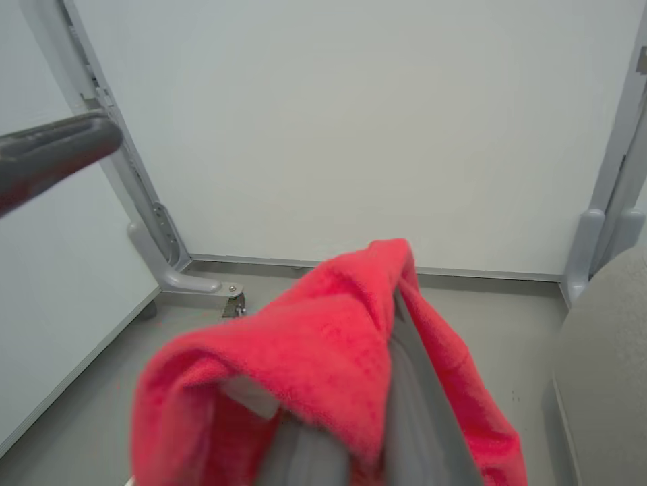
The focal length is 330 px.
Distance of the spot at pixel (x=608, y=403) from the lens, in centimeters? 29 cm
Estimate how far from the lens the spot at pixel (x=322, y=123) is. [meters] 0.63 m
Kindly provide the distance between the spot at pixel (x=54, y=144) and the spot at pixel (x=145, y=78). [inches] 27 in
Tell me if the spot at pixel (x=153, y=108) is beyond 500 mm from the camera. Yes
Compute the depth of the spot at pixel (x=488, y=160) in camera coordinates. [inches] 22 in
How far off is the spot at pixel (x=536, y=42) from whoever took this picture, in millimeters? 457 mm
